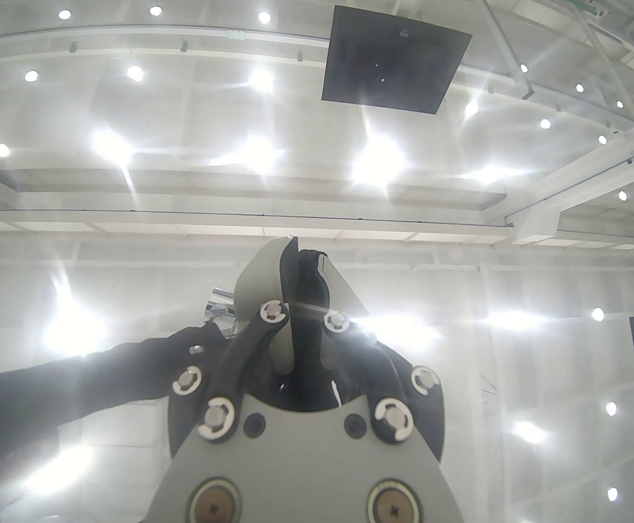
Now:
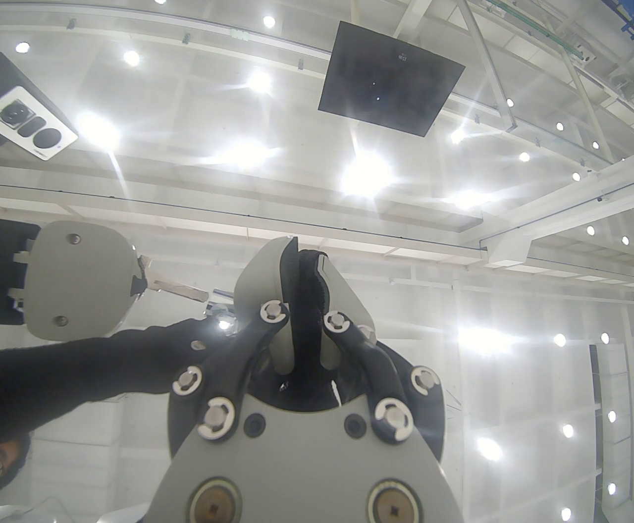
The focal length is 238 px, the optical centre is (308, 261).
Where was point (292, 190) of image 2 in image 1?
[304, 185]
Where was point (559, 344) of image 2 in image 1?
[597, 319]
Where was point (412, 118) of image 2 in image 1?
[420, 95]
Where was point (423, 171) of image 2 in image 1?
[438, 149]
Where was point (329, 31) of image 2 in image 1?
[326, 18]
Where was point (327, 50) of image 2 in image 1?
[325, 38]
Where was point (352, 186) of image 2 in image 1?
[365, 174]
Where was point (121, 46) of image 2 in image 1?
[123, 63]
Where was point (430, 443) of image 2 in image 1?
on the gripper
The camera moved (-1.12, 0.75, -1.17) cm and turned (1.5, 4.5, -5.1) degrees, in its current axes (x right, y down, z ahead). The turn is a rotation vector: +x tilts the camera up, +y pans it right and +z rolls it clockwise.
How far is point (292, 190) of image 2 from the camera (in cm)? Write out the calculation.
Match in image 1: (304, 185)
Lens distortion: small
Corrected for the turn = (304, 185) rotated by (-1.5, -4.5, 5.1) degrees = (292, 191)
Disparity in y = 191 - 190 = 1 px, too small to triangulate
Depth ≈ 493.9 cm
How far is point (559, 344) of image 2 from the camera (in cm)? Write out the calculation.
Match in image 1: (597, 319)
Lens distortion: too large to triangulate
Depth ≈ 486.2 cm
